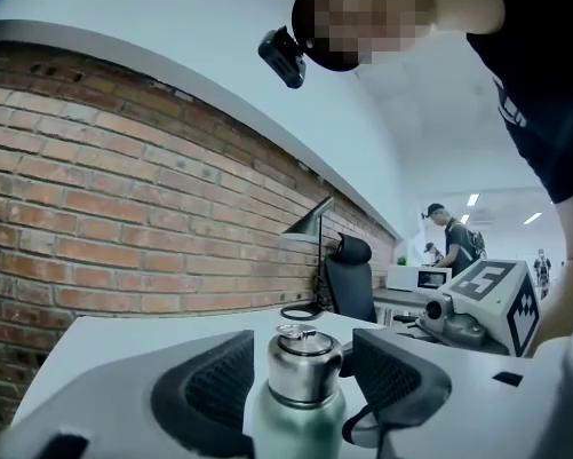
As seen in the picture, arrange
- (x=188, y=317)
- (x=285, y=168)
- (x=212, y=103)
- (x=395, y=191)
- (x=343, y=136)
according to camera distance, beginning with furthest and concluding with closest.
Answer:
(x=395, y=191)
(x=343, y=136)
(x=285, y=168)
(x=212, y=103)
(x=188, y=317)

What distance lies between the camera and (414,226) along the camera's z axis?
7.416 feet

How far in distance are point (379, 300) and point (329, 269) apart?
1.968 feet

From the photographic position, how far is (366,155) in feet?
4.097

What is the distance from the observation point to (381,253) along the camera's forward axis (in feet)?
5.908

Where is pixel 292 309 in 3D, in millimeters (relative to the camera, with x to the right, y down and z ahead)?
(19, 328, 660)

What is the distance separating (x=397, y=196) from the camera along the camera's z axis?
6.563ft

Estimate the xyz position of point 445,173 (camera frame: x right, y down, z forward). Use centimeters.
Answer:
(248.5, -97.6, 204.3)

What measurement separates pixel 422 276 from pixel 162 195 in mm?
2025

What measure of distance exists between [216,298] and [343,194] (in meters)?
1.047

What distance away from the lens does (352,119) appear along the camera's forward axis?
113.1 cm

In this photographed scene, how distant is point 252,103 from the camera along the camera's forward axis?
52.4 cm

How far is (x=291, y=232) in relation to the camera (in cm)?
62.2

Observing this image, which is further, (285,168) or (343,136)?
(343,136)

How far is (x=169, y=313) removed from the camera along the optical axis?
0.424 metres

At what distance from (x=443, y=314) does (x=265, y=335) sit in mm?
423

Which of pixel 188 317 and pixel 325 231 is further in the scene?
pixel 325 231

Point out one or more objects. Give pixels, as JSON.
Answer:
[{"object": "cup", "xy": [300, 425]}]
